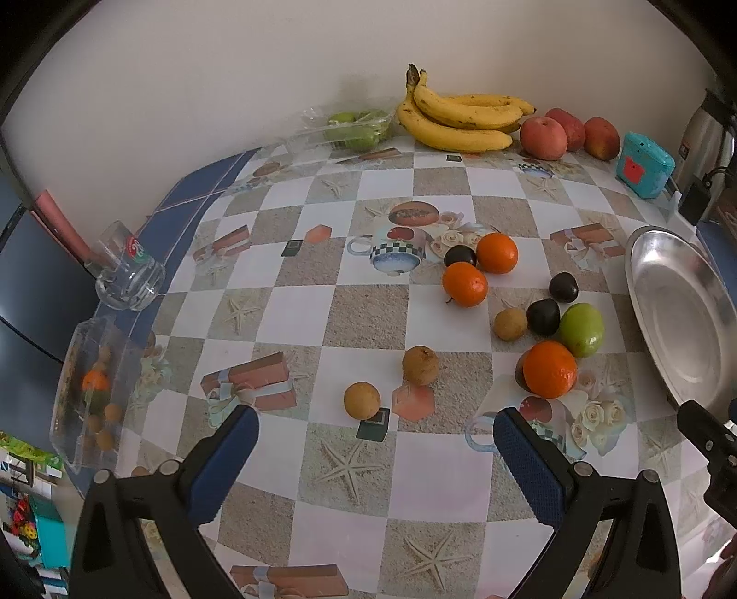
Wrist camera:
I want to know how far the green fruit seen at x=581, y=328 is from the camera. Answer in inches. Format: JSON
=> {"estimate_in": 6.1}
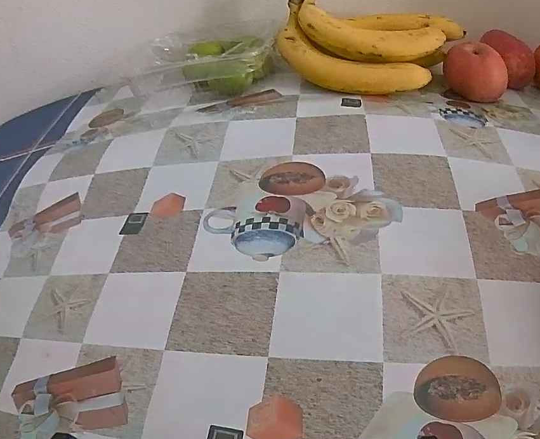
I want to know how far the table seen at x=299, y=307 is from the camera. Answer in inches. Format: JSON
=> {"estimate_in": 9.2}
